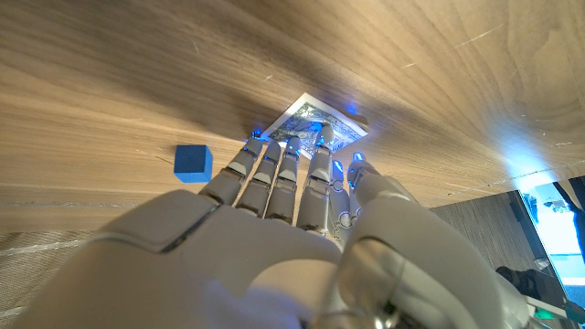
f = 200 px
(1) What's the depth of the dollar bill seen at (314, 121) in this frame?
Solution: 161 millimetres.
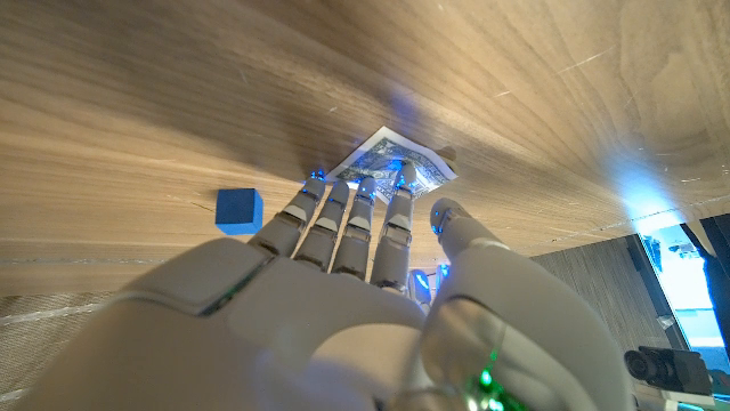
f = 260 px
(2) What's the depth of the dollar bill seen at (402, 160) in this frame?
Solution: 164 millimetres.
